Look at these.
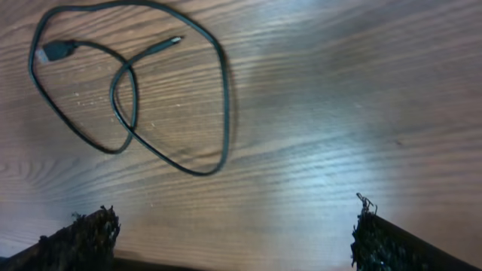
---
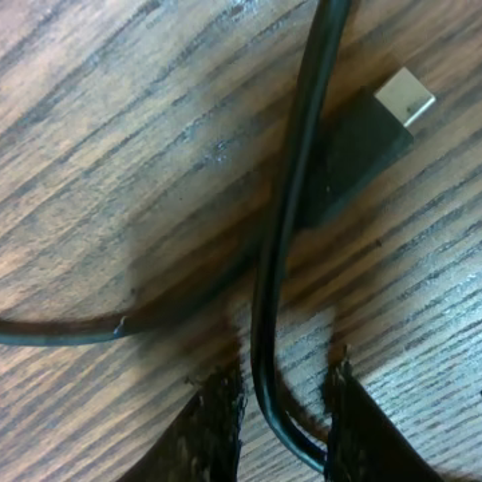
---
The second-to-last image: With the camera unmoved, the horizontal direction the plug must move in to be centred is right.
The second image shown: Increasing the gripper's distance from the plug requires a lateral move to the left.
